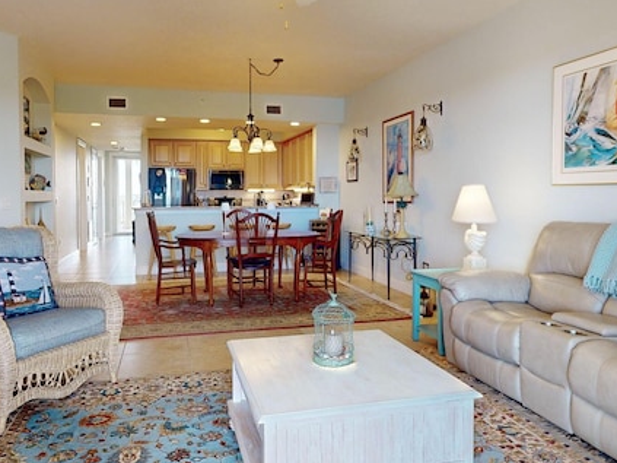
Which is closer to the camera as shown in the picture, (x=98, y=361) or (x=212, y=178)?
(x=98, y=361)

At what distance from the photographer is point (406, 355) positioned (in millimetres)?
2165

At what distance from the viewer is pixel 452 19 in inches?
154

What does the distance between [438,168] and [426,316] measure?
4.91 feet

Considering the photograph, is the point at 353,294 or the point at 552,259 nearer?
the point at 552,259

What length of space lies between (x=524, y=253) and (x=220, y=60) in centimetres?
348

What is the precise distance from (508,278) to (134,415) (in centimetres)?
239

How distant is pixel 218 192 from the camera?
8.78 m

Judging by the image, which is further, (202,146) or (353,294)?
(202,146)

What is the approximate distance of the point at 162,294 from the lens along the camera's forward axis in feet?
16.1

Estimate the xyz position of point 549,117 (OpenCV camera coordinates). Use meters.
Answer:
(1.70, -0.82, 3.42)

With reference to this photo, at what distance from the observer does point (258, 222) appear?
15.4ft

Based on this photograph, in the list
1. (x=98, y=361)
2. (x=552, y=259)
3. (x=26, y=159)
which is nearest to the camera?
(x=98, y=361)

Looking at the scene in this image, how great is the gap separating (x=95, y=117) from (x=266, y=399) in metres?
5.62

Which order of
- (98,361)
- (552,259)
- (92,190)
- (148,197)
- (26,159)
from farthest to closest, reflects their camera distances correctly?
(92,190) > (148,197) > (26,159) > (552,259) > (98,361)

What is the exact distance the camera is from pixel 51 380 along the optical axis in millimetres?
2316

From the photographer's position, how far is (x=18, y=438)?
2.12m

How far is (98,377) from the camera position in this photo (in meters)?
2.86

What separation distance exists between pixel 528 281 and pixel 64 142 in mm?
7198

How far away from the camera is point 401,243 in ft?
16.3

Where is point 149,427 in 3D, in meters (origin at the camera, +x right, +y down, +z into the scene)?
(-0.78, 0.95, 2.27)

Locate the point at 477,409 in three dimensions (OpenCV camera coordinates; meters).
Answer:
(0.87, 0.92, 2.54)

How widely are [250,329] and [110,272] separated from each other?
143 inches
